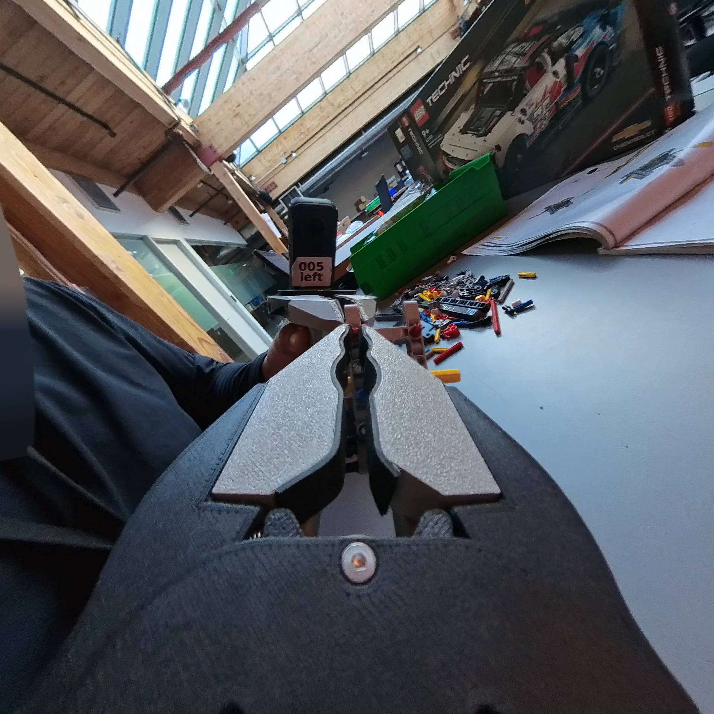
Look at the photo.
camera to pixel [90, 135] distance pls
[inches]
I'd say 136.9 in.
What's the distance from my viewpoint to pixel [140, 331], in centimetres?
Roughly 41.3 cm from the viewpoint.
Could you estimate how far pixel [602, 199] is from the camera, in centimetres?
The depth is 28.9 cm.
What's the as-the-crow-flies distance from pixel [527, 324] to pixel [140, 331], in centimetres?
47.0 cm or so.
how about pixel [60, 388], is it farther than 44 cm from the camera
no
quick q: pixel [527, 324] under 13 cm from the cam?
no
